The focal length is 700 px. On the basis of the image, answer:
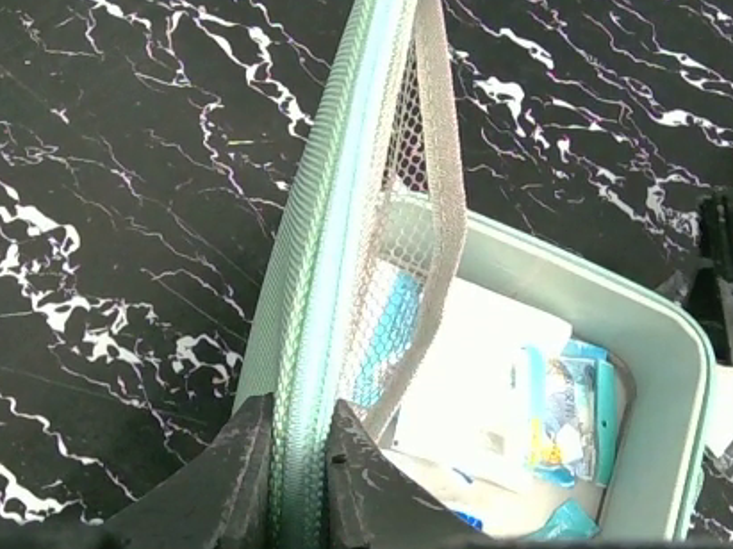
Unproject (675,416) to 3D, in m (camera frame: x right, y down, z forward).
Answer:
(0.175, 0.081, 0.406)

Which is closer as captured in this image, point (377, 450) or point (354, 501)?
point (354, 501)

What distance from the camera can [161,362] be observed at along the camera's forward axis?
42.3 cm

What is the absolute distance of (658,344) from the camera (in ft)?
1.404

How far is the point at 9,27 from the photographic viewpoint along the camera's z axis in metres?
0.501

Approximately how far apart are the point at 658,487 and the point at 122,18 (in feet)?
1.587

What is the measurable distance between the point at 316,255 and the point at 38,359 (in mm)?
344

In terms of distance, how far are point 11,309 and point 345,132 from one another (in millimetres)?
357

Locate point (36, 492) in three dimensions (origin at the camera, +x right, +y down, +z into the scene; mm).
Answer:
(-190, 126, 377)

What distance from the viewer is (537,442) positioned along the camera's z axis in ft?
1.305

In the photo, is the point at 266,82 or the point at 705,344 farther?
the point at 266,82

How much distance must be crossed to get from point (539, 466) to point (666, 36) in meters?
0.407

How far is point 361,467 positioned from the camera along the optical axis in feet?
0.332

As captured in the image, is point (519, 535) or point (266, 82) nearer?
point (519, 535)

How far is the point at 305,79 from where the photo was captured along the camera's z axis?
532 mm

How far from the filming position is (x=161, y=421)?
40.8cm

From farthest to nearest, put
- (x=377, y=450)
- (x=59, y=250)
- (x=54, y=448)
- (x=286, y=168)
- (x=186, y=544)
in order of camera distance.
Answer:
(x=286, y=168), (x=59, y=250), (x=54, y=448), (x=377, y=450), (x=186, y=544)

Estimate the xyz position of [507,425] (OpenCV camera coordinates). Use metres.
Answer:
(0.079, 0.086, 0.397)

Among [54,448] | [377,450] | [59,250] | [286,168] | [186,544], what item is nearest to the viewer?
[186,544]

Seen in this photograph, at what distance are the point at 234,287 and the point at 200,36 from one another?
0.208 m

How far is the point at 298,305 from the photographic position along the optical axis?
0.411 ft

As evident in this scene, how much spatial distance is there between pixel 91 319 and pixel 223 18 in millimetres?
261

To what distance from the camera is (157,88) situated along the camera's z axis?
1.654 ft
